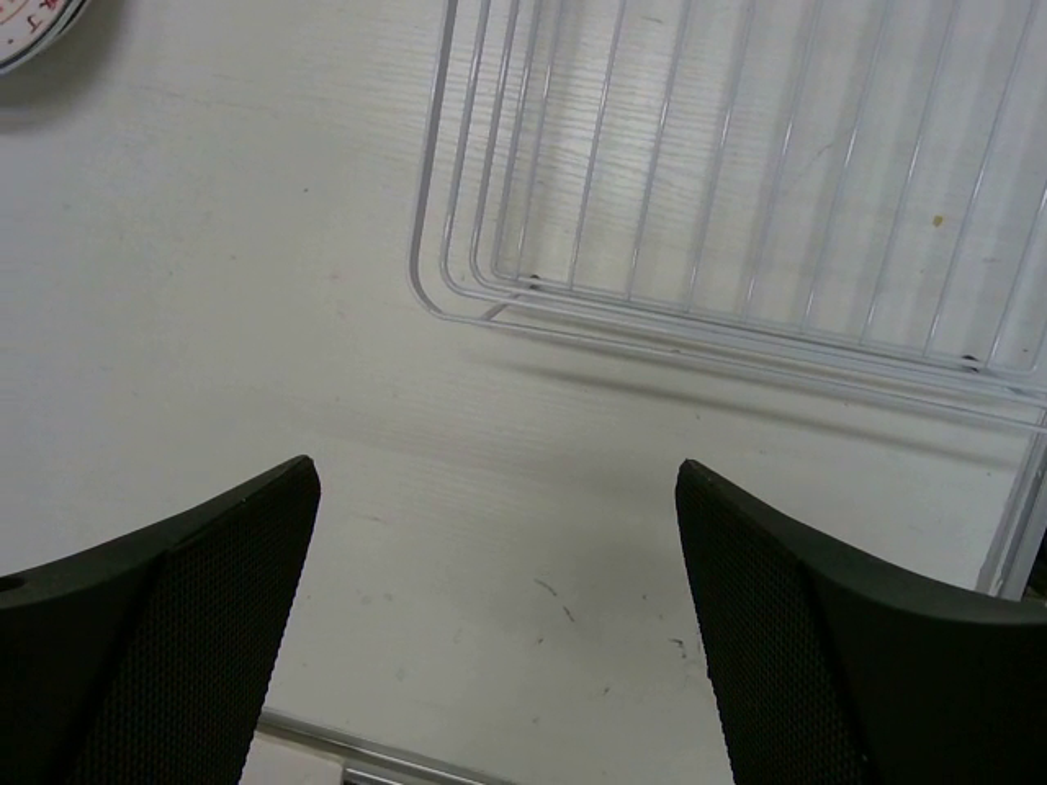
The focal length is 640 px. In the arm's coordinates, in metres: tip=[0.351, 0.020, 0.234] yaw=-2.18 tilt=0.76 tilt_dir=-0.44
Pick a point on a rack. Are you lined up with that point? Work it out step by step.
Rack: pixel (769, 192)
Where the gripper would land if lowered vertically: (575, 378)
Gap right in the image ≈ 0.101 m
Gap up in the image ≈ 0.101 m
Image right, in the arm's axes = (cos(yaw), sin(yaw)) = (cos(-2.18), sin(-2.18)) = (-0.572, -0.820)
Image up, in the arm's axes = (-sin(yaw), cos(yaw)) = (0.820, -0.572)
Move = gap right × image right + gap up × image up = 0.101 × (-0.572, -0.820) + 0.101 × (0.820, -0.572) = (0.025, -0.141) m
New position = tip + move = (0.351, 0.020) + (0.025, -0.141) = (0.376, -0.121) m
Distance to move = √(0.025² + (-0.141)²) = 0.143 m
Lined up (within 0.02 m)? 0.143 ≥ 0.02, so no
